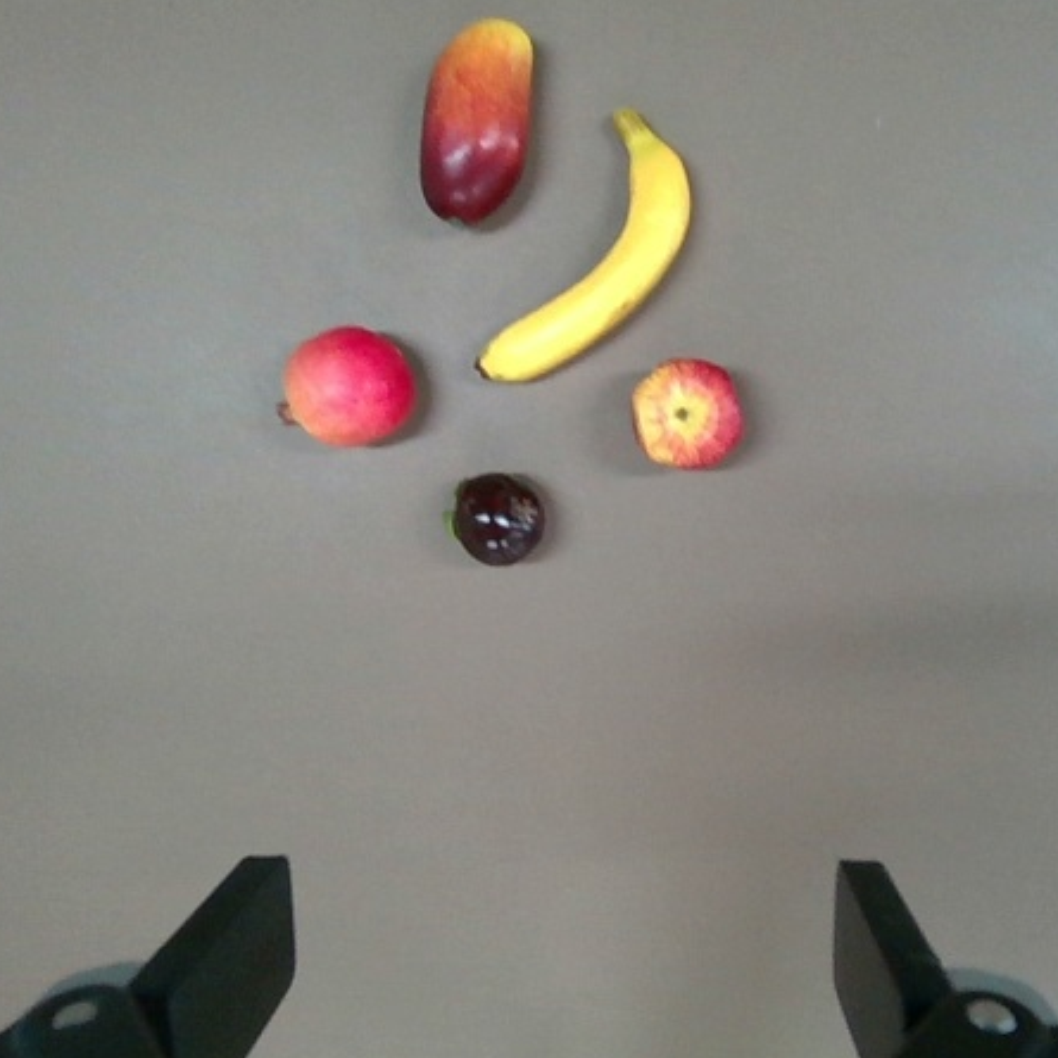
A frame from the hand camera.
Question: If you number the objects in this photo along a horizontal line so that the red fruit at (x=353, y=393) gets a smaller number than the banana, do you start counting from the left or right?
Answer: left

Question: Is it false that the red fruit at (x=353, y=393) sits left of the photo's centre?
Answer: no

